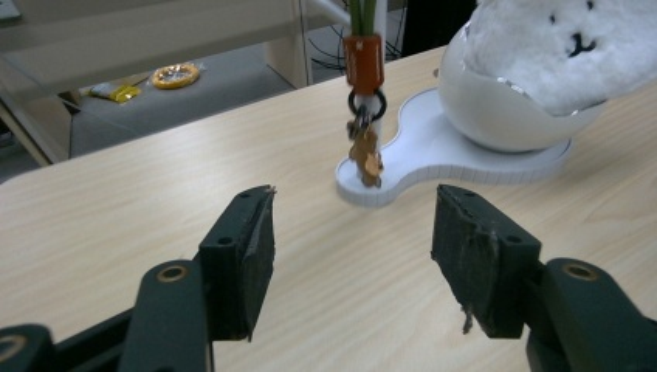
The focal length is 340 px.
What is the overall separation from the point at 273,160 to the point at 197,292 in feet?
0.931

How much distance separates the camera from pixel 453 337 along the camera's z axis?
0.659 ft

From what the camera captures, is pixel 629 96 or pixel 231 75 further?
pixel 231 75

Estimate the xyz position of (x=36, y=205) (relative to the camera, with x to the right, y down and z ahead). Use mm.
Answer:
(-270, 18, 309)

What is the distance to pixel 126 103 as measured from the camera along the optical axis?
1.874m

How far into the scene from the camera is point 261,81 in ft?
6.540

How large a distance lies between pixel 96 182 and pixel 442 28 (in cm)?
141.0

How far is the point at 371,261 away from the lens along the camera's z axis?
0.802 ft

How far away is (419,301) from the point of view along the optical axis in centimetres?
21.9

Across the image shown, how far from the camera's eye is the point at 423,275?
0.766ft

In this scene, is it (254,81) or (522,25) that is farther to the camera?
(254,81)

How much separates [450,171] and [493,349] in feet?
0.499

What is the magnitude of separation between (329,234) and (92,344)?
20.9 centimetres

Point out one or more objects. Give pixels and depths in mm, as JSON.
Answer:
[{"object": "orange clip", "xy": [364, 62], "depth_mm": 215}, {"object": "yellow tape roll", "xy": [175, 75], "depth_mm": 2008}]

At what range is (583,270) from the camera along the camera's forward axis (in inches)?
2.55

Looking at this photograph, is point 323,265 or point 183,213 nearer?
point 323,265

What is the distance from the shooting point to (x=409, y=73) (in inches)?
18.71

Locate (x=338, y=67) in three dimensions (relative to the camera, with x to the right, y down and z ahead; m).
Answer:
(0.060, -0.693, 1.960)
